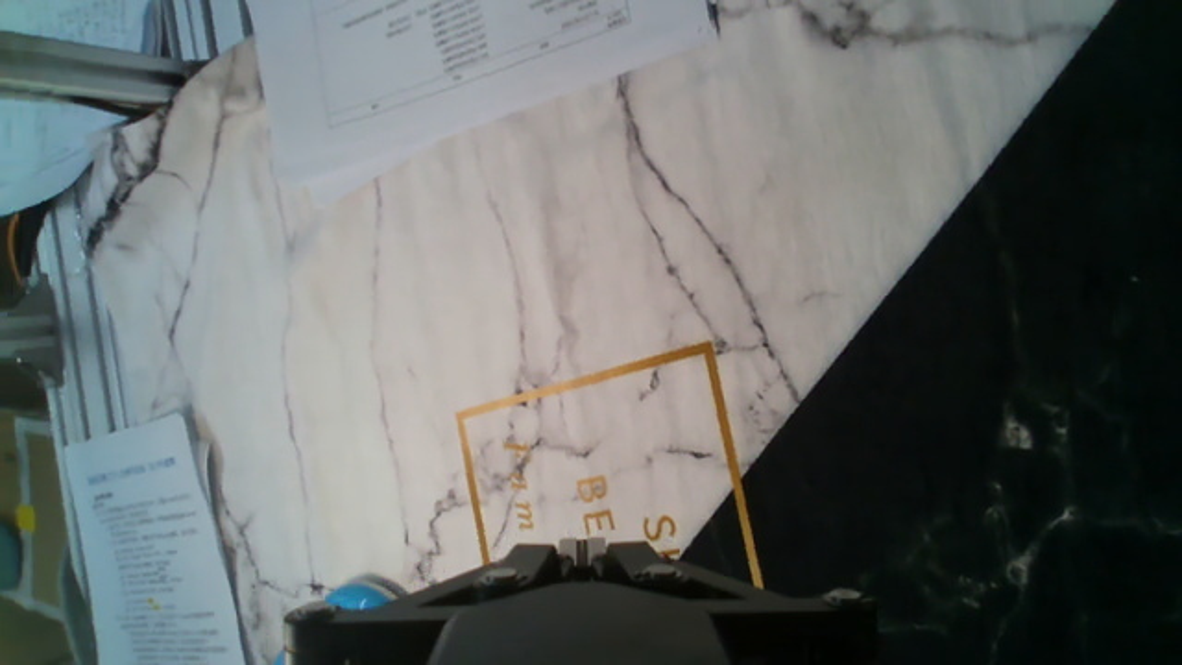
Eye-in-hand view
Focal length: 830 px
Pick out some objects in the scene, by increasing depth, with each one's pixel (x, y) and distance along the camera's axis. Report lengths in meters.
- metal profile frame: [30, 65]; 0.489 m
- white printed paper: [353, 89]; 0.516 m
- blue round object: [366, 592]; 0.531 m
- white printed paper: [157, 579]; 0.669 m
- white printed paper: [43, 145]; 0.693 m
- metal profile frame: [87, 403]; 0.702 m

